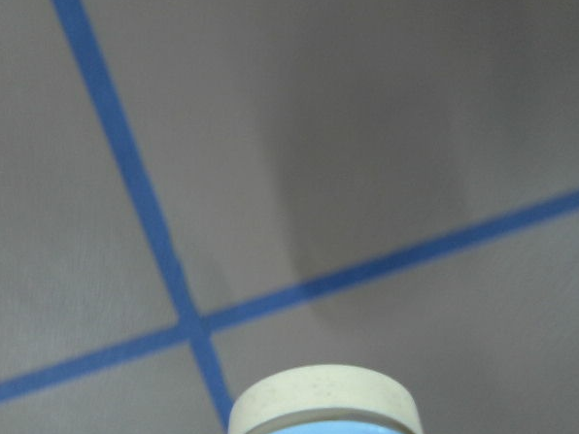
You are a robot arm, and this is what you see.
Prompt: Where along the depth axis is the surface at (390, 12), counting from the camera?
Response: About 17.6 cm from the camera.

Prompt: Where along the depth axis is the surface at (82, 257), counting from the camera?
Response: About 19.5 cm from the camera.

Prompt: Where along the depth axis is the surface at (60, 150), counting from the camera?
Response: About 18.0 cm from the camera.

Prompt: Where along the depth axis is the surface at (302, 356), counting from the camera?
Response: About 22.1 cm from the camera.

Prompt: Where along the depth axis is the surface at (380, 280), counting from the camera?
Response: About 21.3 cm from the camera.

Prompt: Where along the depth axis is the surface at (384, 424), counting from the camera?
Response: About 11.3 cm from the camera.

